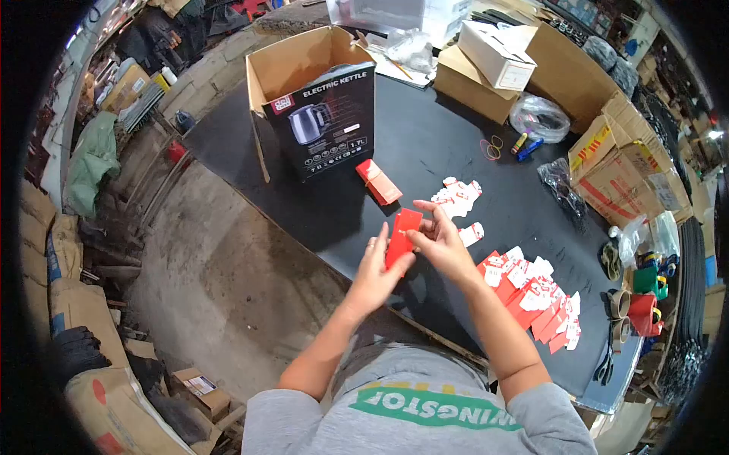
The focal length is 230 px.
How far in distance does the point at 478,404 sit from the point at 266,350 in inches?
45.79

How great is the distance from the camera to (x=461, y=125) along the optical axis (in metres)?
0.541

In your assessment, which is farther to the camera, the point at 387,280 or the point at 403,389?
the point at 387,280

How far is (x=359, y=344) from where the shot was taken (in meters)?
0.456

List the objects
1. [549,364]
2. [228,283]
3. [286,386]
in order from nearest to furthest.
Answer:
[286,386]
[549,364]
[228,283]

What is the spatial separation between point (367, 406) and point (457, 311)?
0.845 ft

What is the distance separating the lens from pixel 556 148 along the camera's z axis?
0.550m

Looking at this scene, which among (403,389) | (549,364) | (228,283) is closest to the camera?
(403,389)

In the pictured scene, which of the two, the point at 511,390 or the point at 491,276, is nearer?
the point at 511,390

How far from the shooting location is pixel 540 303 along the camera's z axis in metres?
0.378

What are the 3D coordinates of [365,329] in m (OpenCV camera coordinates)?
(-0.027, 0.235, 0.483)

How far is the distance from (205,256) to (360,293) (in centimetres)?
138.7

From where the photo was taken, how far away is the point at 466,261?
30.9cm

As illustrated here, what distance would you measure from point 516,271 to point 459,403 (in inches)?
11.36

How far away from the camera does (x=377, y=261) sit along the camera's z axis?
33.9 centimetres

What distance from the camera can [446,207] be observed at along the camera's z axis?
0.455 meters

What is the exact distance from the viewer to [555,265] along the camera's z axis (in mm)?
421

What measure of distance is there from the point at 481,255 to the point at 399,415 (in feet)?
1.107

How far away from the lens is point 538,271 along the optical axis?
0.400 m

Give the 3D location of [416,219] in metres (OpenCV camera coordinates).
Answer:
(0.061, -0.008, 0.365)

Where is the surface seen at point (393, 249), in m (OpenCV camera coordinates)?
(0.026, 0.042, 0.384)

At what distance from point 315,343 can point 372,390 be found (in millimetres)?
104

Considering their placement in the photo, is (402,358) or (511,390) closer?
(511,390)
